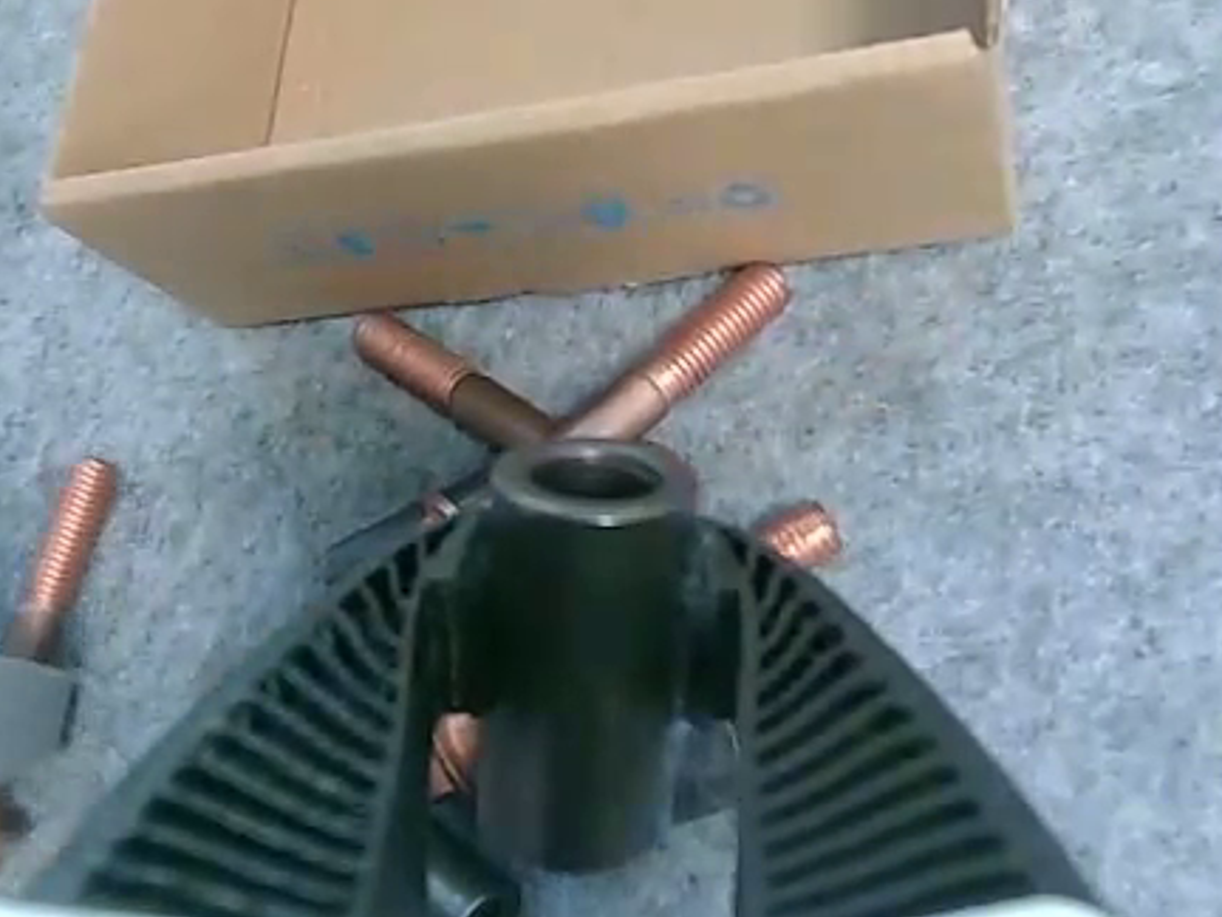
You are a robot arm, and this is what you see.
How wide should I open the fingers to get around the dark cylindrical metal sleeve @ (584, 533), in cm?
~1.8 cm

Quick question, how long is the dark cylindrical metal sleeve @ (584, 533), in cm?
~4.1 cm

